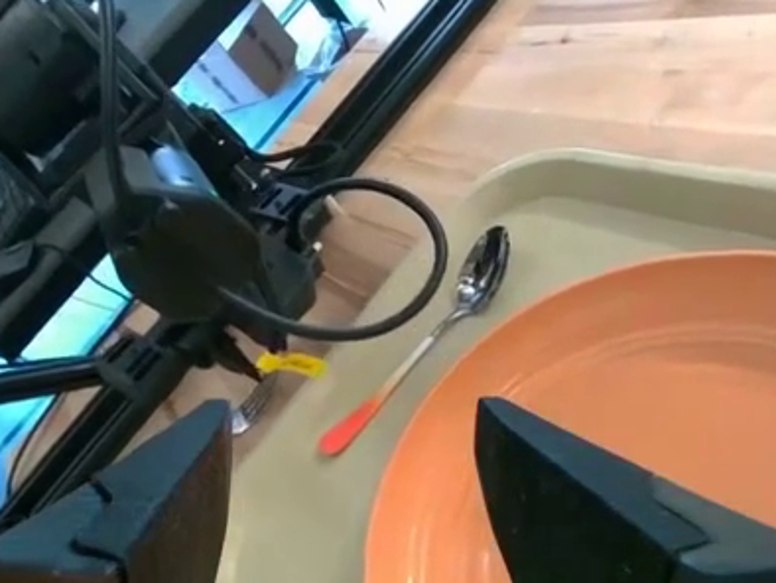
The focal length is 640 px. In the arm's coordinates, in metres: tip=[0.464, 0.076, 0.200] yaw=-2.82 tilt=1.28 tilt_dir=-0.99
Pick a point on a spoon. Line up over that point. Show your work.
Spoon: pixel (473, 282)
Where the gripper would land: below the image
Gap right in the image ~ -0.033 m
Gap up in the image ~ 0.232 m
Image right, in the arm's axes = (cos(yaw), sin(yaw)) = (cos(-2.82), sin(-2.82)) = (-0.949, -0.316)
Image up, in the arm's axes = (-sin(yaw), cos(yaw)) = (0.316, -0.949)
Move = gap right * image right + gap up * image up = -0.033 * (-0.949, -0.316) + 0.232 * (0.316, -0.949) = (0.105, -0.210) m
New position = tip + move = (0.464, 0.076) + (0.105, -0.210) = (0.569, -0.134) m
Length of the move = sqrt(0.105**2 + (-0.210)**2) = 0.235 m
Already lined up (within 0.02 m)? 0.235 >= 0.02, so no
